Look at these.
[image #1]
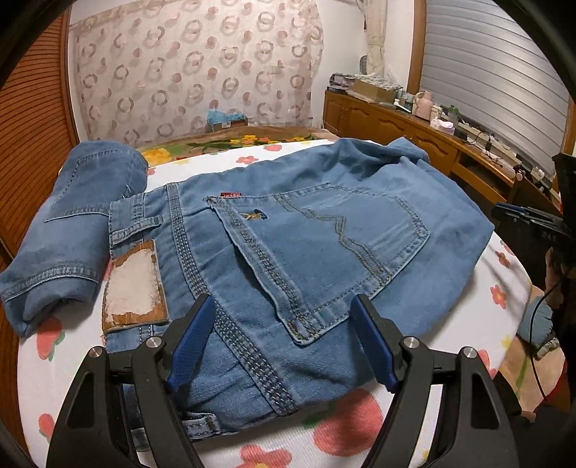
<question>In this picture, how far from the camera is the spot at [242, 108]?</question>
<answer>171.9 cm</answer>
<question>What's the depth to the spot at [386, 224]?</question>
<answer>17.9 cm</answer>
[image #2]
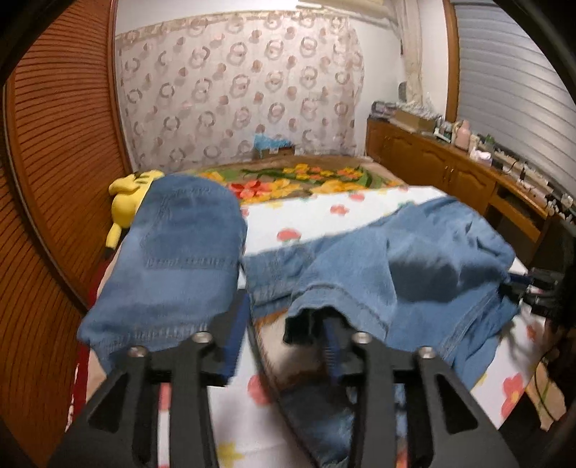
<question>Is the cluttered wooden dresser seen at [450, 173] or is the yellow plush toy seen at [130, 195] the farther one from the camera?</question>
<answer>The cluttered wooden dresser</answer>
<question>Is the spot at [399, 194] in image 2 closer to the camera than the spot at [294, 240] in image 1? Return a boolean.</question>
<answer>False</answer>
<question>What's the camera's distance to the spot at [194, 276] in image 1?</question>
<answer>13.8 cm</answer>
